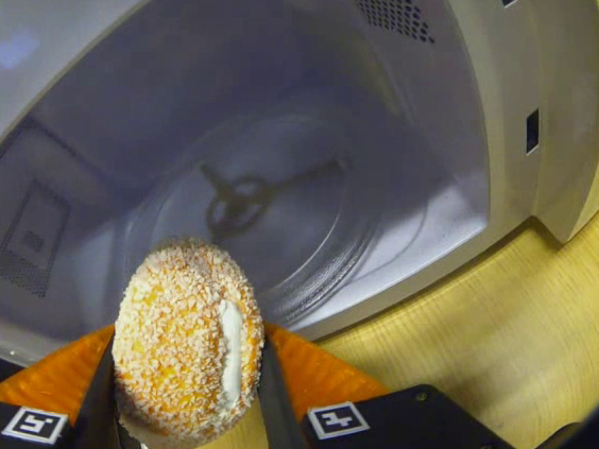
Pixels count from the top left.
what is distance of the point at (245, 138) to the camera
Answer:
12.0 inches
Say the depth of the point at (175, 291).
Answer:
4.3 inches
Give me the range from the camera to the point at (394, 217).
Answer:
7.7 inches
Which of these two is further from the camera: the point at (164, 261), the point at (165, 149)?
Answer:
the point at (165, 149)
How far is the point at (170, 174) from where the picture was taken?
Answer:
12.6 inches
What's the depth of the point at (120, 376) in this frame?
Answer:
3.8 inches
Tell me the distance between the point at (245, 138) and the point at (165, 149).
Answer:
3.7 inches
